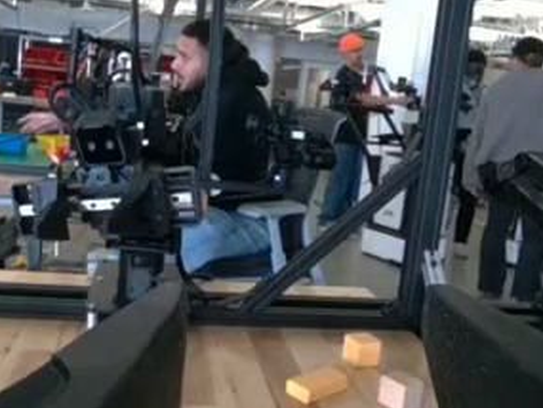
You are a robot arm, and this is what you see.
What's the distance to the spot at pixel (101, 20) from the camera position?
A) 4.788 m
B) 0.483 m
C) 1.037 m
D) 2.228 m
A
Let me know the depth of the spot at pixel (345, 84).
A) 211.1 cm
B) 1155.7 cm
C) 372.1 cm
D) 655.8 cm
C
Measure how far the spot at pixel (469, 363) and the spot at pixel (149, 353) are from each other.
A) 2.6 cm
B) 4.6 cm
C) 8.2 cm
B
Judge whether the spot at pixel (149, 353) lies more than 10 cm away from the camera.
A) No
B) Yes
A
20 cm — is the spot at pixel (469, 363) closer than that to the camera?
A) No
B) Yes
B
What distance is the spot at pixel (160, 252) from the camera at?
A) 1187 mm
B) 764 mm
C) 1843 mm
B
